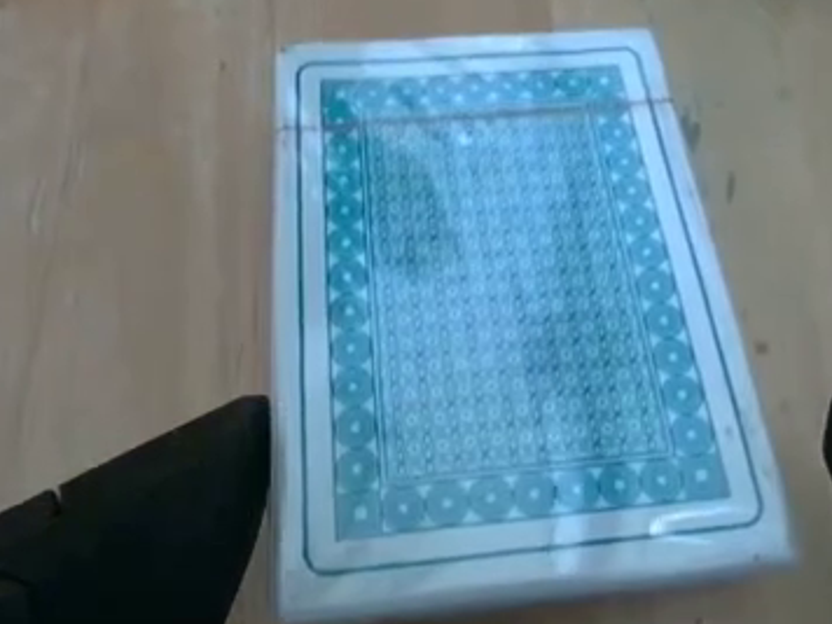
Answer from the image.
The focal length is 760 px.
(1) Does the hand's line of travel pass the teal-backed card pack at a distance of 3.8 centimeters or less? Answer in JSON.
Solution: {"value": true}
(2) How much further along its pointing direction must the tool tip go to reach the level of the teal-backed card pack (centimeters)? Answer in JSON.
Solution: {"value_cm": 0.7}
